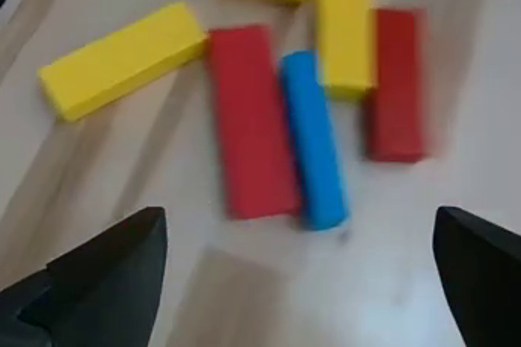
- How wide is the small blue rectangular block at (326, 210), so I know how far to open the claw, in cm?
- 1.7 cm
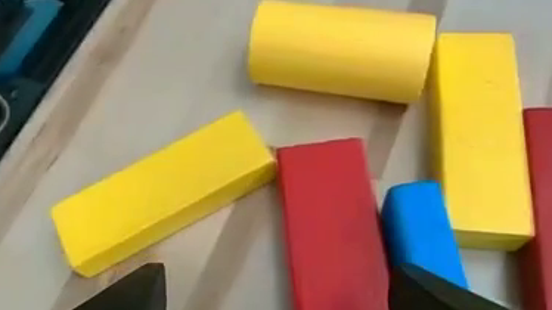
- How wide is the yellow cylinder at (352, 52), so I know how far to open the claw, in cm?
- 2.8 cm
